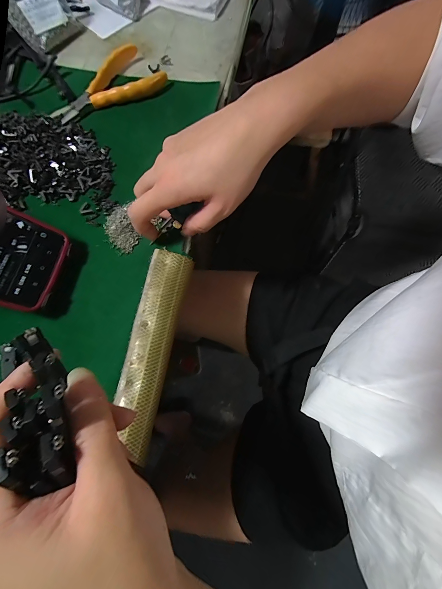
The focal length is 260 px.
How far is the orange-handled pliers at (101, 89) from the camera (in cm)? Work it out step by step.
Opposite edges: (137, 48), (62, 124)
Real size parallel to the image plane ≈ 13.3 cm
Size in pixels = sqrt((137 - 62)^2 + (124 - 48)^2) = 107 px
Depth = focal length * real size / size in pixels = 260 * 13.3 / 107 = 32.3 cm
